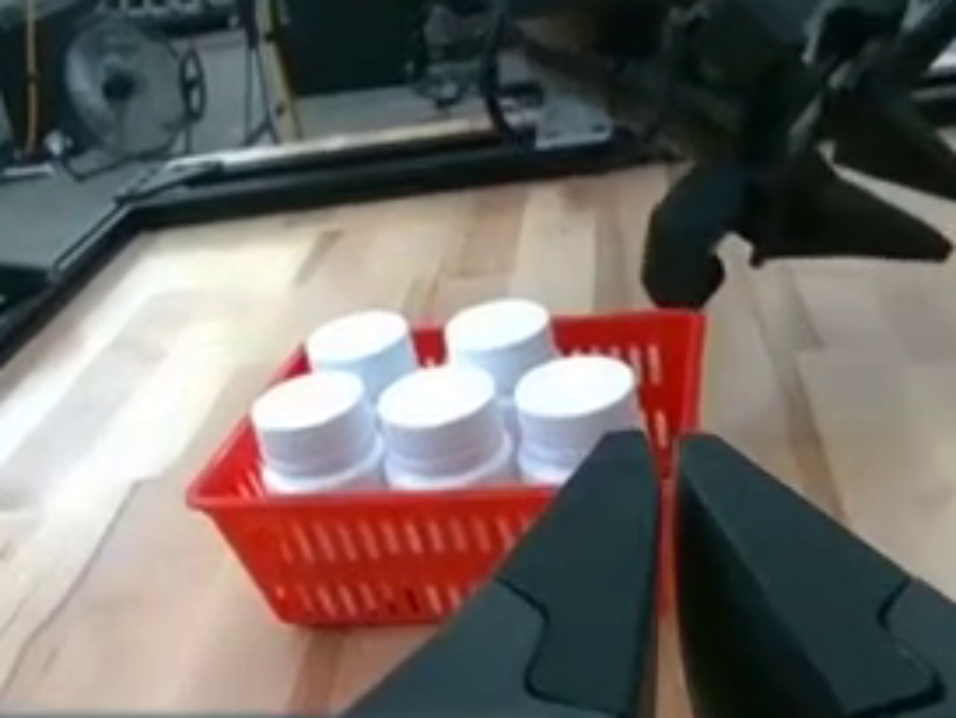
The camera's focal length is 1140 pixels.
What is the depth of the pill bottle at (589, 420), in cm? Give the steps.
True size ≈ 3.5 cm
Edge pixels: (520, 424), (643, 417)
Size in pixels = √((643 - 520)² + (424 - 417)²) = 123 px
Distance from the camera = focal length · true size / size in pixels = 1140 · 3.5 / 123 = 32.4 cm
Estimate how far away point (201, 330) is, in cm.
56.8
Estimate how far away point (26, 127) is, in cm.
341.1
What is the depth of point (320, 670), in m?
0.335
